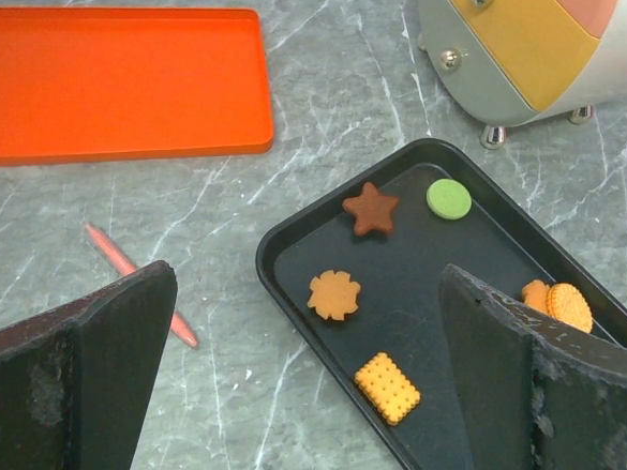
Question: The shallow black rectangular tray at pixel x=496, y=244 or the brown star: which is closer to the fingertips of the gripper?
Answer: brown star

Question: In which horizontal direction in the image must the green round be moved to line up with the gripper?
Answer: left

